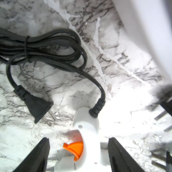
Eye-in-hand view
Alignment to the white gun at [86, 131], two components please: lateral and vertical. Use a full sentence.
Aiming the tool tip at the white gun at [86, 131] without moving forward requires 1.1 cm to the right and 0.3 cm up.
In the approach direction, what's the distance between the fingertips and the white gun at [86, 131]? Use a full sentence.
The forward distance from the fingertips along the gripper's axis to the white gun at [86, 131] is 1.0 cm.
